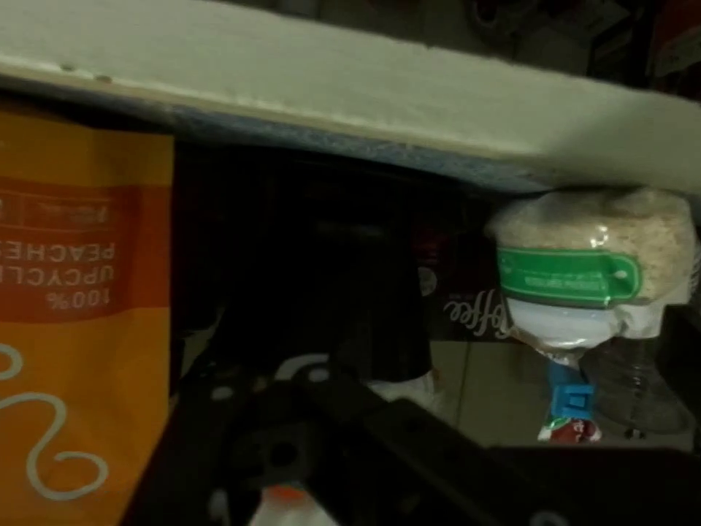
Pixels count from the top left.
> After turning this image 90 degrees to the right, is the dark coffee box at x=467, y=314 in the top or bottom half?
(A) top (B) bottom
(B)
> With sorted(objs, key=lambda o: -o.x), would the orange peach bag at x=50, y=314 appear after or before a detection at the image's centre column?
(A) after (B) before
(A)
